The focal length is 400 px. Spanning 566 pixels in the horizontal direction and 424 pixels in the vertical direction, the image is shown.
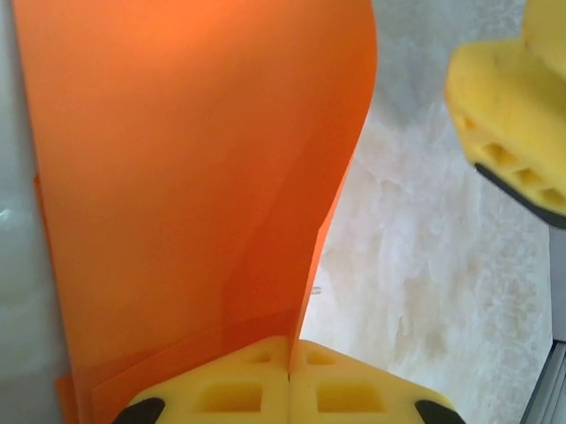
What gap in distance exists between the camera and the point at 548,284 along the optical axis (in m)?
0.454

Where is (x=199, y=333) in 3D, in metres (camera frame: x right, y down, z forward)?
(-0.021, 0.031, 0.102)

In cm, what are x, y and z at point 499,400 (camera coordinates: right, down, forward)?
(17.0, 14.7, 30.5)

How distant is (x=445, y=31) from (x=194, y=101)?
0.614 feet

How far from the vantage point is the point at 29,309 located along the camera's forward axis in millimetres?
75

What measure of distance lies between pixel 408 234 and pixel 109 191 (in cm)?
14.3

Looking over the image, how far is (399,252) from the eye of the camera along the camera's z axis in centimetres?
18.3

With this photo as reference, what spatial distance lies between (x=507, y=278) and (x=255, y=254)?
0.288 metres

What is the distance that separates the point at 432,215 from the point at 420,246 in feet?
0.071

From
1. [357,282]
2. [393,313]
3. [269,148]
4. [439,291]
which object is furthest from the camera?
[439,291]

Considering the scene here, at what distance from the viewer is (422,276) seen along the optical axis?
0.201 metres

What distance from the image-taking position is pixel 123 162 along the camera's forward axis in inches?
3.48

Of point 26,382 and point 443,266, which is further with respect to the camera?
point 443,266

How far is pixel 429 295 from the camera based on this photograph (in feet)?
0.678

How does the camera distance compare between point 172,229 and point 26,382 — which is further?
point 172,229

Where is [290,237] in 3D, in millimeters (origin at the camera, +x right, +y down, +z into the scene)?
(2, 8, 126)

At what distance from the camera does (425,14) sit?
0.679 feet

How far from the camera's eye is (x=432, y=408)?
6.2 centimetres

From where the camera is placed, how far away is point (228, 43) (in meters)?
0.111

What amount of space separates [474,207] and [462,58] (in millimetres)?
187

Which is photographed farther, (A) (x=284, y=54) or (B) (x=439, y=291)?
(B) (x=439, y=291)

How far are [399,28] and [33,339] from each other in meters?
0.186

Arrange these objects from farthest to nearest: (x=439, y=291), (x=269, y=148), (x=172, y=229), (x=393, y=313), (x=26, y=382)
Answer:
(x=439, y=291) > (x=393, y=313) > (x=269, y=148) > (x=172, y=229) > (x=26, y=382)
